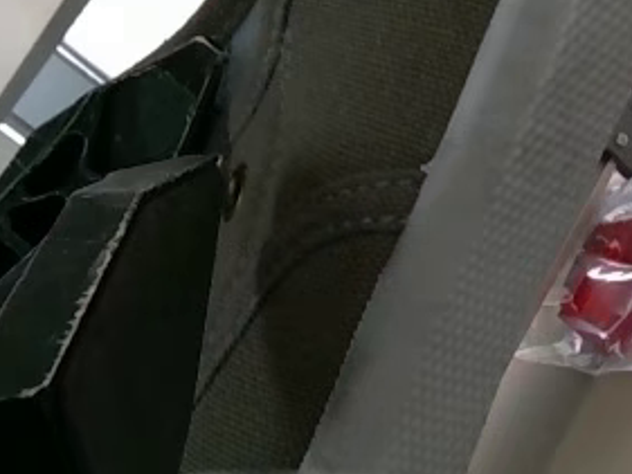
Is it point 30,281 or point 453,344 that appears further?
point 453,344

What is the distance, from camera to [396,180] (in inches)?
4.27

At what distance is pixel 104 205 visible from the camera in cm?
7.9

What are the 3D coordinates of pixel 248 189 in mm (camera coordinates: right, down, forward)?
(-8, -6, 116)

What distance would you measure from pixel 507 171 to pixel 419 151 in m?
0.011

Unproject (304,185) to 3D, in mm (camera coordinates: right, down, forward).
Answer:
(-1, -7, 112)

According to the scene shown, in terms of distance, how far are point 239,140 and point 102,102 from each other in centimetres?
3.0

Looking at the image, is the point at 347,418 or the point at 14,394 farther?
the point at 347,418

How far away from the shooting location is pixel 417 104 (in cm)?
10.8

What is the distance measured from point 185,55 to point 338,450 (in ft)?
0.190

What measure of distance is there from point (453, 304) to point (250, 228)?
0.091 feet

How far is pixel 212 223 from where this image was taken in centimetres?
9.6

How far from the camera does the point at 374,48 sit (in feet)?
0.357

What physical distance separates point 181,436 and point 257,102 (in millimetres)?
47

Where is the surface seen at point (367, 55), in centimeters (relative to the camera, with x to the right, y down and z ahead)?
(0.6, -2.3, 10.9)

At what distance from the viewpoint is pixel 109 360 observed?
69mm

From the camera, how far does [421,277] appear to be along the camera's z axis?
0.106 metres

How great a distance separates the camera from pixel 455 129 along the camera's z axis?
0.348 ft

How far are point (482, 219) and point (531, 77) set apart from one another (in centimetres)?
1.8

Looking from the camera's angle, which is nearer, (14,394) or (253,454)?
(14,394)

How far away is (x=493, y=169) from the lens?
0.104 metres
